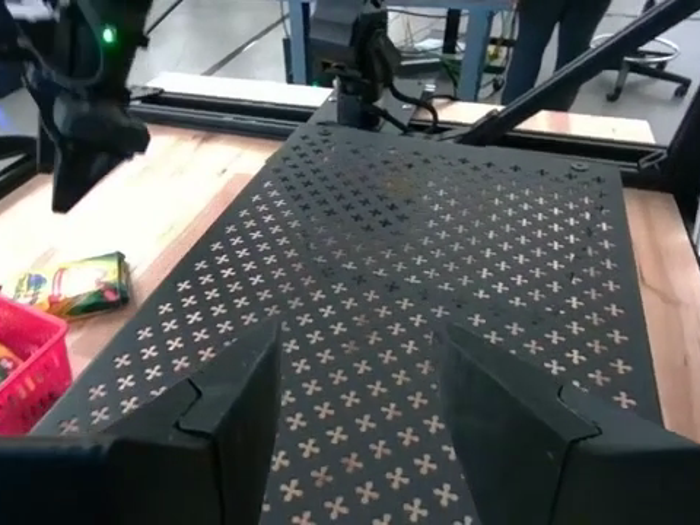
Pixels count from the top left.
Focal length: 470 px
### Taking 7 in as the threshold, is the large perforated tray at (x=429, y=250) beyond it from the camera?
Yes.

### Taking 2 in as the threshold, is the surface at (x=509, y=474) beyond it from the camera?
Yes.

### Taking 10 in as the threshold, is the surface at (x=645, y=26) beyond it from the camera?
Yes.

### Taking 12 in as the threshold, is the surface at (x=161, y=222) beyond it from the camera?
Yes.

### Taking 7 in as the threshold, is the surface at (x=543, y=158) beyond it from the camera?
Yes.

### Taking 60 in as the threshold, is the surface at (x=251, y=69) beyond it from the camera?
Yes.

